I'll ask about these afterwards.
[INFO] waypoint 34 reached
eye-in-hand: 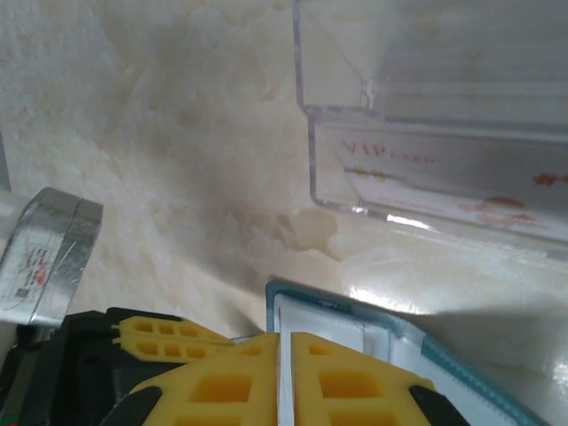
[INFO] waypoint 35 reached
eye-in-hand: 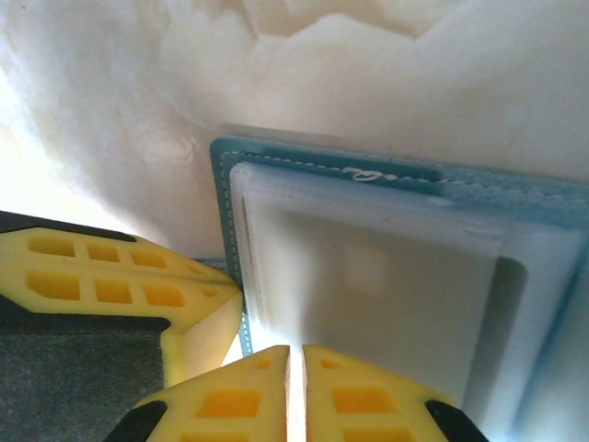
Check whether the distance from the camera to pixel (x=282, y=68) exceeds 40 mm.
Yes
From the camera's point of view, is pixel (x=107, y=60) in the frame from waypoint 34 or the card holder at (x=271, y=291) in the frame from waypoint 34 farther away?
pixel (x=107, y=60) in the frame from waypoint 34
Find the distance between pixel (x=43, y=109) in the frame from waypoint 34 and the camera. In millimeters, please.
378
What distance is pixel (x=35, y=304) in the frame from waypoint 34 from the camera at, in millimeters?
123
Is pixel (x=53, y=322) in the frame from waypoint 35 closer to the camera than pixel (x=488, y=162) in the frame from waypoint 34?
Yes
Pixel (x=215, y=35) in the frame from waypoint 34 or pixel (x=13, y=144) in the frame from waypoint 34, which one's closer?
pixel (x=215, y=35) in the frame from waypoint 34
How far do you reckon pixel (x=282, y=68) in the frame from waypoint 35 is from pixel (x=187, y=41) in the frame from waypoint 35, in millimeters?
28
